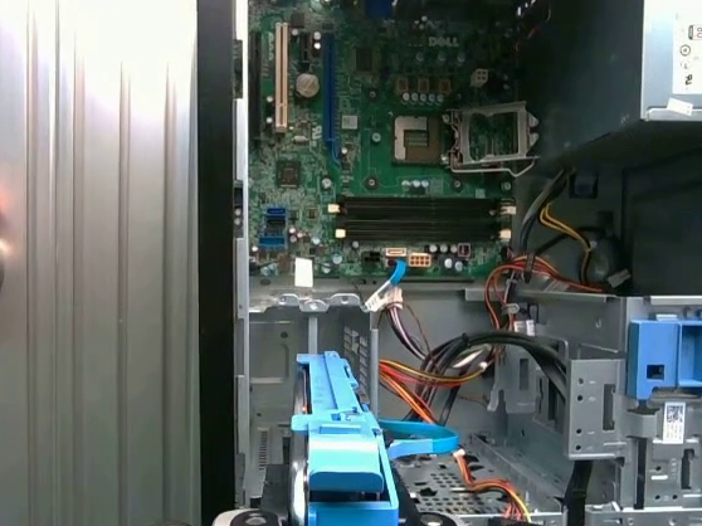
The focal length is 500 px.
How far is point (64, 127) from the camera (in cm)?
42.9
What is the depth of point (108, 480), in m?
0.444
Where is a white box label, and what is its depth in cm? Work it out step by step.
Position in the image: (674, 409)
Opposite edges: (672, 444), (675, 403)
Size in pixels = sqrt((675 - 672)**2 + (444 - 403)**2) = 41 px
True size ~ 2.5 cm
Depth = focal length * true size / size in pixels = 500 * 2.5 / 41 = 30.5 cm
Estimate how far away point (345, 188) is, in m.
0.425
